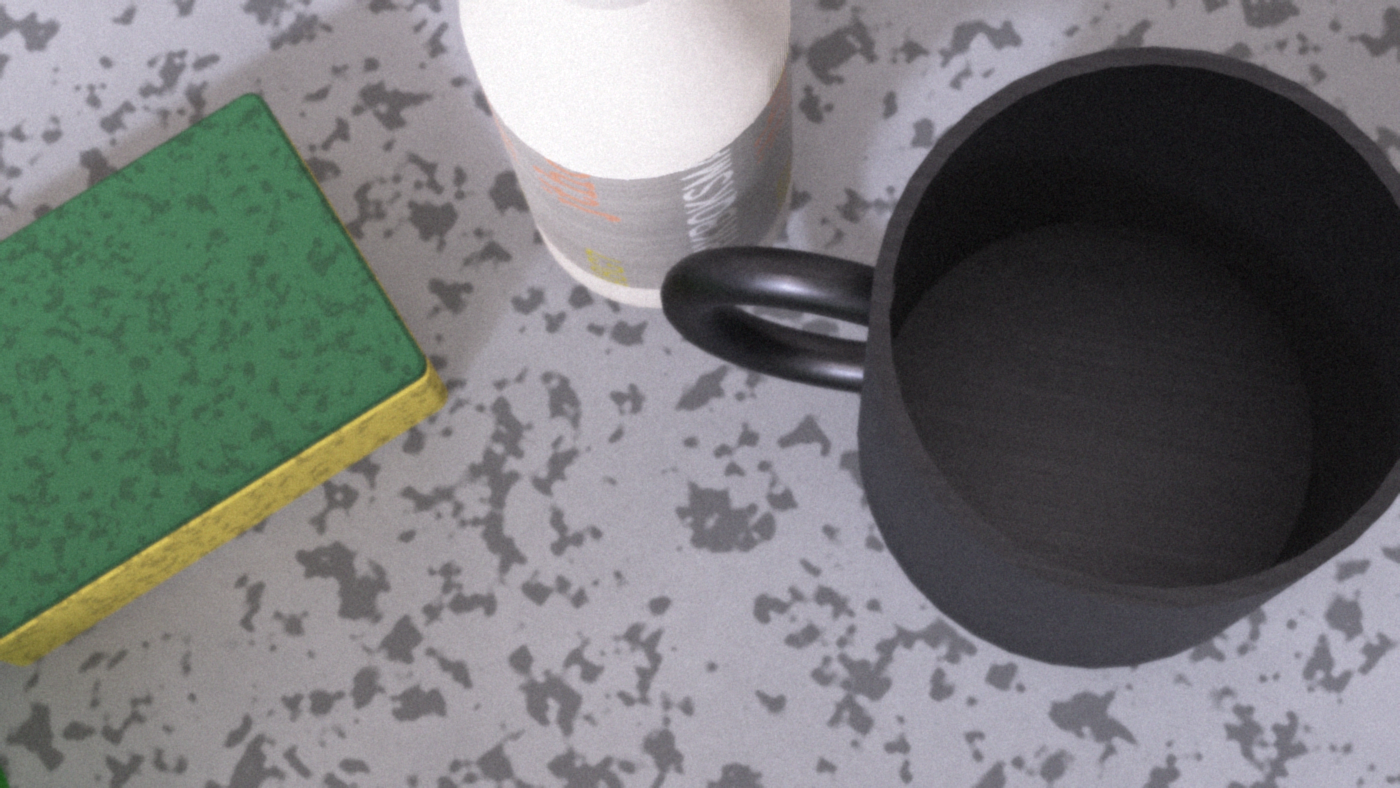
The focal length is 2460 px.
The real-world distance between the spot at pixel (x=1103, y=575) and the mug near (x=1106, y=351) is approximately 0.043 m.
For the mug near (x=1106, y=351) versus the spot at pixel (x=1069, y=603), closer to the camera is the spot at pixel (x=1069, y=603).
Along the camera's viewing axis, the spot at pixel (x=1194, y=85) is 0.397 m out.
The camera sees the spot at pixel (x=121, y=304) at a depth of 0.452 m.
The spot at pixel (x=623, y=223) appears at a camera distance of 0.424 m.
